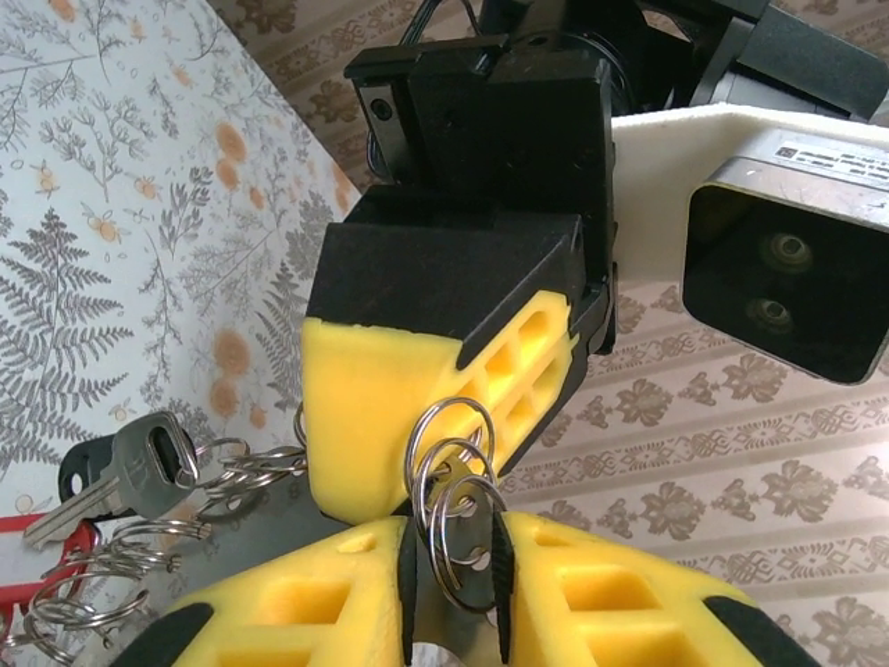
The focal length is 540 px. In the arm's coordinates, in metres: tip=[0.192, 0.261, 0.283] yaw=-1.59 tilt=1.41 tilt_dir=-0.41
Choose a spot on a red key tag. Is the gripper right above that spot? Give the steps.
Red key tag: at (25, 563)
Where the gripper would land: (435, 543)
Error right in the image ≈ 0.083 m (as if seen from straight overhead; perspective puts the point's pixel left of the landing spot)
Error up in the image ≈ 0.059 m (as if seen from straight overhead; perspective puts the point's pixel below the landing spot)
Image right, in the arm's axes = (cos(yaw), sin(yaw)) = (cos(-1.59), sin(-1.59)) = (-0.019, -1.000)
Image up, in the arm's axes = (-sin(yaw), cos(yaw)) = (1.000, -0.019)
Move = error right × image right + error up × image up = 0.083 × (-0.019, -1.000) + 0.059 × (1.000, -0.019) = (0.057, -0.084) m
Target = tip + move = (0.192, 0.261) + (0.057, -0.084) = (0.249, 0.177) m
Distance to move = √(0.057² + (-0.084)²) = 0.102 m
Lined up (within 0.02 m)? 0.102 ≥ 0.02, so no
